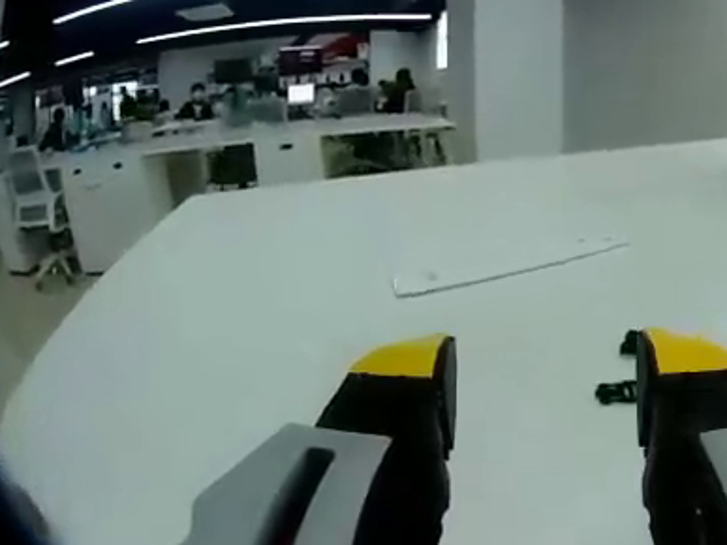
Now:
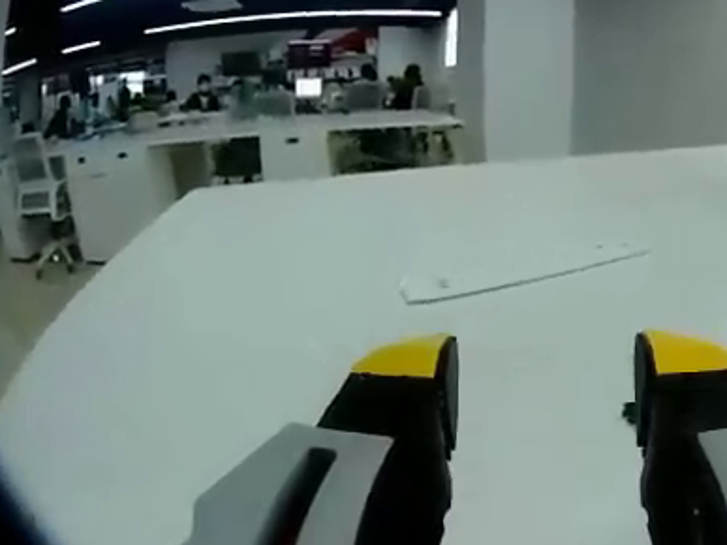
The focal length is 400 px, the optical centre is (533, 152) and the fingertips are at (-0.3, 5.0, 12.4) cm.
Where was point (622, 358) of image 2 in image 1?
[610, 345]
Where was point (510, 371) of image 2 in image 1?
[497, 358]
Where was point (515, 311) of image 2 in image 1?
[503, 302]
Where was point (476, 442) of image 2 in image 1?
[474, 439]
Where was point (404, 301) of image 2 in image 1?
[394, 295]
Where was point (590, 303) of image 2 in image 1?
[577, 294]
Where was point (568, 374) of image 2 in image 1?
[555, 361]
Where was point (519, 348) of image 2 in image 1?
[506, 337]
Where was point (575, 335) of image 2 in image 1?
[562, 324]
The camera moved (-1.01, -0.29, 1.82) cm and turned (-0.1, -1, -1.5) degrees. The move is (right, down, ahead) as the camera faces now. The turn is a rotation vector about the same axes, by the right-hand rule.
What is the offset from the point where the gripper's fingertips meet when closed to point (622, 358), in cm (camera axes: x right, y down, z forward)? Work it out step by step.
In image 1: (610, 345)
Lens distortion: too large to triangulate
Depth ≈ 26.9 cm
Right of the camera ≈ 6.7 cm
Down from the camera ≈ 15.6 cm
From the fingertips = (right, down, depth) - fingertips = (6.7, 15.6, 26.9) - (-0.3, 5.0, 12.4) = (7.0, 10.6, 14.5) cm
Would the fingertips close on that exact spot? no
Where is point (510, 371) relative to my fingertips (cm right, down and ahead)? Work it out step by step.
In image 1: (497, 358)
Lens distortion: too large to triangulate
Depth ≈ 25.6 cm
Right of the camera ≈ -1.7 cm
Down from the camera ≈ 15.7 cm
From the fingertips = (right, down, depth) - fingertips = (-1.7, 15.7, 25.6) - (-0.3, 5.0, 12.4) = (-1.4, 10.7, 13.2) cm
Would the fingertips close on that exact spot? no
